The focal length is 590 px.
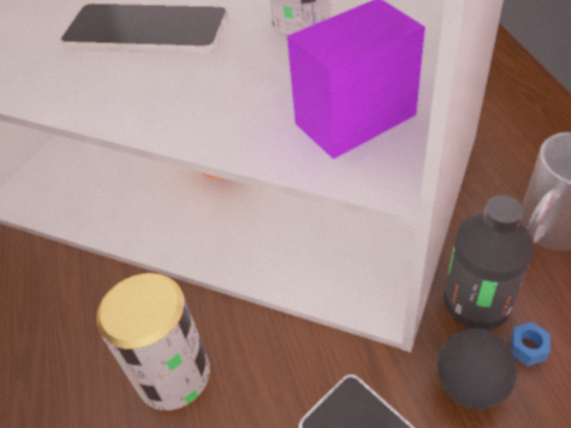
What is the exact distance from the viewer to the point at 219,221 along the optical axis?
666mm

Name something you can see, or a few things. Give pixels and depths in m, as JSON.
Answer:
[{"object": "phone", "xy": [146, 28], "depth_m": 0.586}, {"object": "nut", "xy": [531, 334], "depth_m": 0.543}, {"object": "ball", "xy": [477, 369], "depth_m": 0.470}]

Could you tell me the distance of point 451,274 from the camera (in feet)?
1.778

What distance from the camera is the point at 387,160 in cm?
45.3

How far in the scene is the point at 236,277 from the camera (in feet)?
2.020

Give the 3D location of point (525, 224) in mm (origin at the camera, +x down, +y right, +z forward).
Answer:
(11, 260, 623)

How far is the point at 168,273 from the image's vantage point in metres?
0.631

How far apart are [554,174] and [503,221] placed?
125 mm

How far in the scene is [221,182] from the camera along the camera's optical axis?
706 millimetres

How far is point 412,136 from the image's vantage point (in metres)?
0.468

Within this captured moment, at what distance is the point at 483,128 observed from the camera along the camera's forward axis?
2.437 ft

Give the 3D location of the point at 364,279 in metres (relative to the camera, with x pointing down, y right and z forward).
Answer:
(0.067, 0.081, 0.599)

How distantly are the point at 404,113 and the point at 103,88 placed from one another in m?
0.269
